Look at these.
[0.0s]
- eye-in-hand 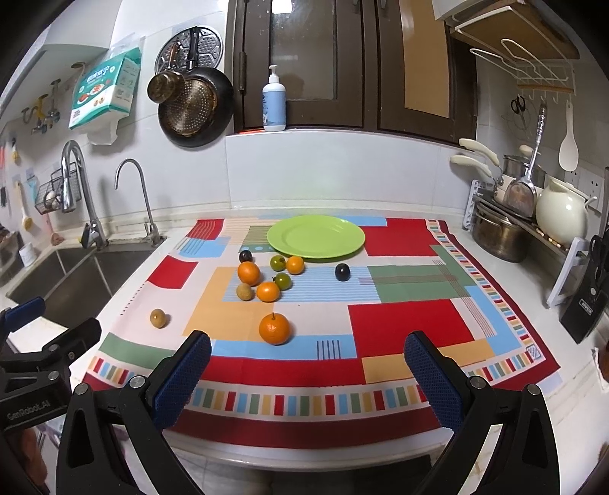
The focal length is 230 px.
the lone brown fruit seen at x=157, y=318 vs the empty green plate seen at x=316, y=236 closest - the lone brown fruit
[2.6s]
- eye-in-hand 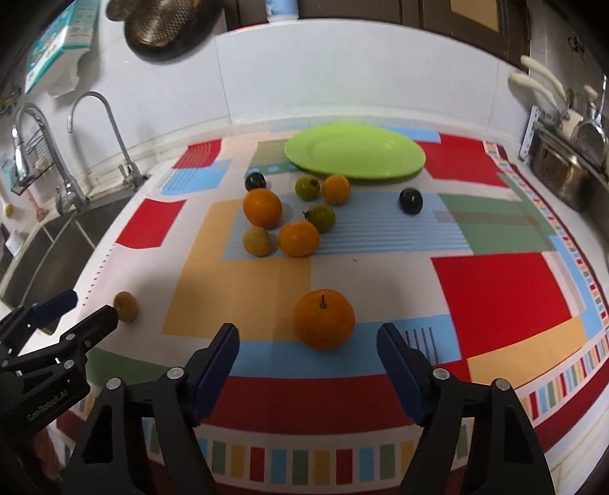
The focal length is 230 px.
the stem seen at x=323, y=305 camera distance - 0.137 m
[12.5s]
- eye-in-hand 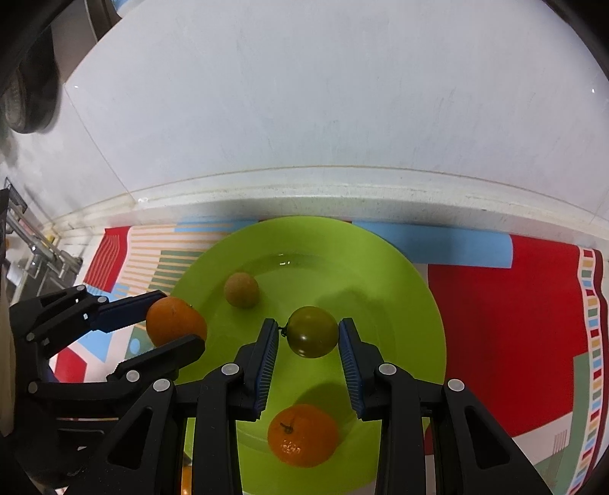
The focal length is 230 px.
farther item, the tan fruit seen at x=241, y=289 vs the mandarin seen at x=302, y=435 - the tan fruit
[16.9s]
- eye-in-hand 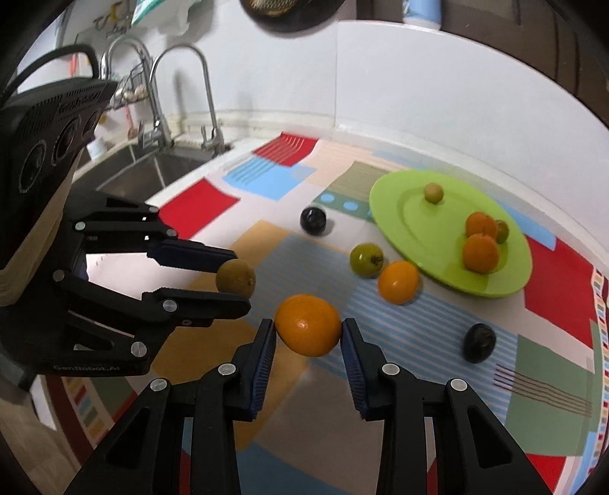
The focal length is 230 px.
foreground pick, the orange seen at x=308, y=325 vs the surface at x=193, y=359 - the orange seen at x=308, y=325
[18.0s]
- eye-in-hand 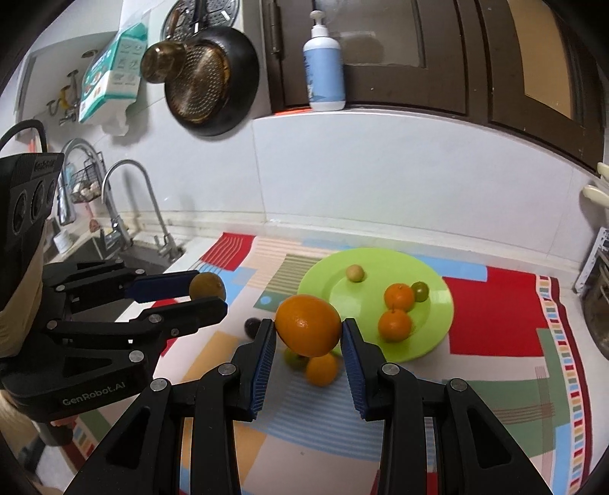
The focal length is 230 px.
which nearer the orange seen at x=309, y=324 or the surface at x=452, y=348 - the orange seen at x=309, y=324
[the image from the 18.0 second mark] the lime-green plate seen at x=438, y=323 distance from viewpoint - 0.256 m
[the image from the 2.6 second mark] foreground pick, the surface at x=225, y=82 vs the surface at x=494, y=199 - the surface at x=494, y=199
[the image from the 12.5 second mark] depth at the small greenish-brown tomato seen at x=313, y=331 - 0.113 m
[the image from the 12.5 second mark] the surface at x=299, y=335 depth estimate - 0.114 m
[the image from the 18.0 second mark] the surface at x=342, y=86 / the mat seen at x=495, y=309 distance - 0.422 m
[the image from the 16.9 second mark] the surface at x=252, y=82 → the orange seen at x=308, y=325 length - 0.497 m
